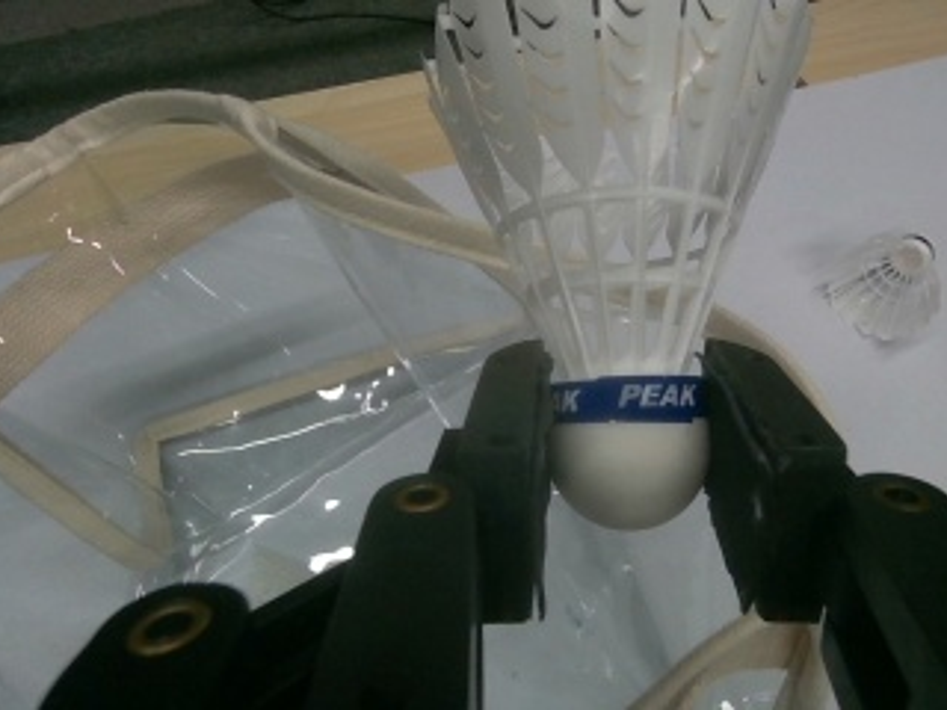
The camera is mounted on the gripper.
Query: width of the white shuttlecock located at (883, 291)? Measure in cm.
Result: about 7.0cm
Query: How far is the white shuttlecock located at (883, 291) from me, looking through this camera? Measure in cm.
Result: about 41.1cm
